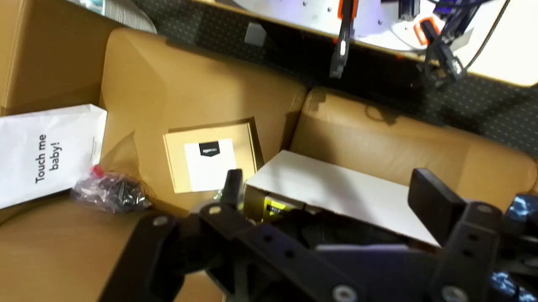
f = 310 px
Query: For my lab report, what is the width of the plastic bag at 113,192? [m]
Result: About 0.112 m.
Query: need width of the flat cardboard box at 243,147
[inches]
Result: About 6.8 in.
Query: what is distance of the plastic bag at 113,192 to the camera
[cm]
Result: About 87.0 cm.
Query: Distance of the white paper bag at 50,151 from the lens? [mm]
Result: About 783 mm.
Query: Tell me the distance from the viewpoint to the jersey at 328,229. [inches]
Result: About 24.4 in.
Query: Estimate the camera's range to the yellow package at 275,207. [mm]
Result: About 765 mm.
